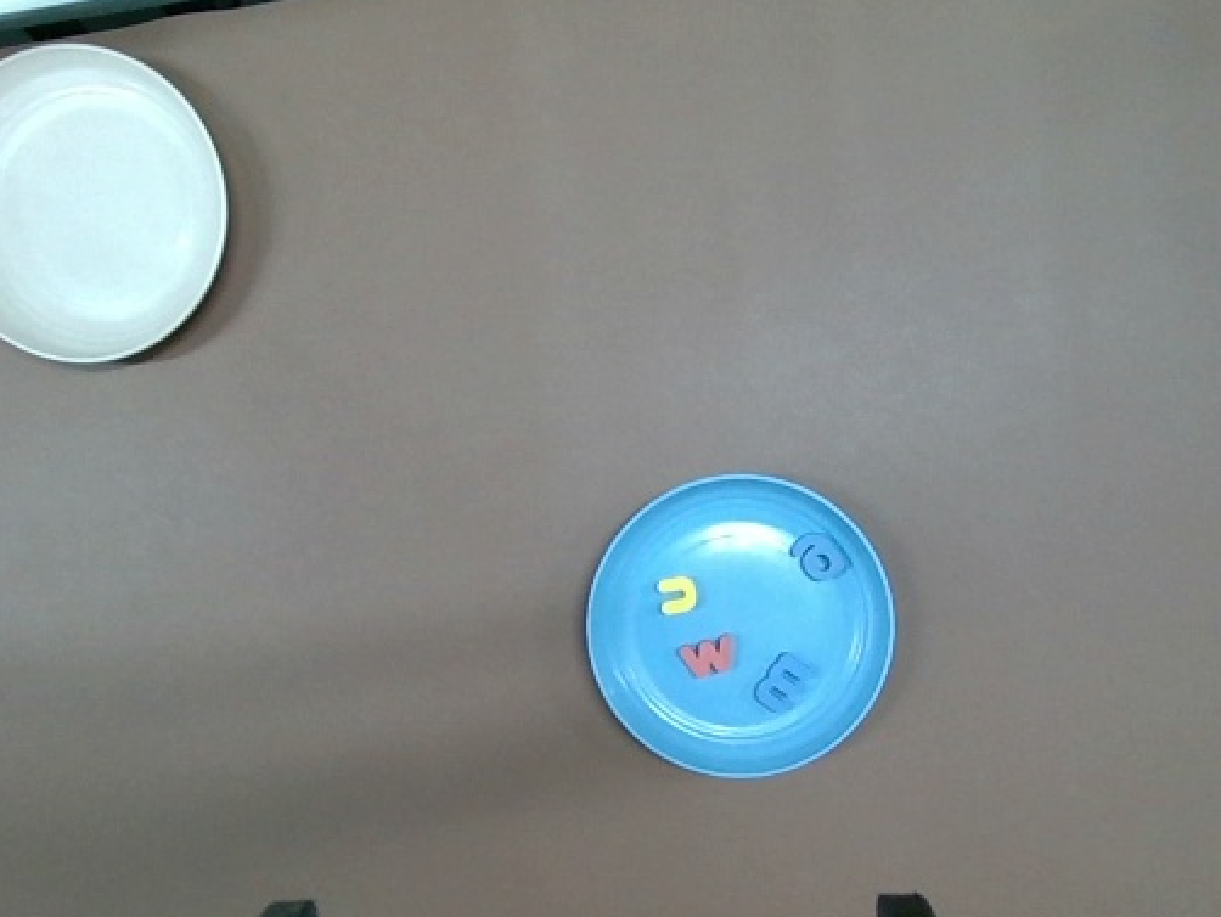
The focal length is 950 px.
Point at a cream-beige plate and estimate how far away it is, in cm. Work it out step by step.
Location: (71, 176)
Edges: (76, 44), (76, 361)
Apparent span = 361 − 44 = 317 px
Actual span ≈ 20.1 cm
Depth = focal length × actual span ÷ apparent span = 950 × 20.1 ÷ 317 = 60.2 cm
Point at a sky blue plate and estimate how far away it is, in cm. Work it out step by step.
Location: (743, 623)
Edges: (587, 626), (893, 626)
Apparent span = 893 − 587 = 306 px
Actual span ≈ 19.9 cm
Depth = focal length × actual span ÷ apparent span = 950 × 19.9 ÷ 306 = 61.8 cm
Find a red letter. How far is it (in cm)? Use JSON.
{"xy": [704, 660], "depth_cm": 63.0}
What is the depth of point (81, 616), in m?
0.65
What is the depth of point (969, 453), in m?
0.61
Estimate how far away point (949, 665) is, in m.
0.63
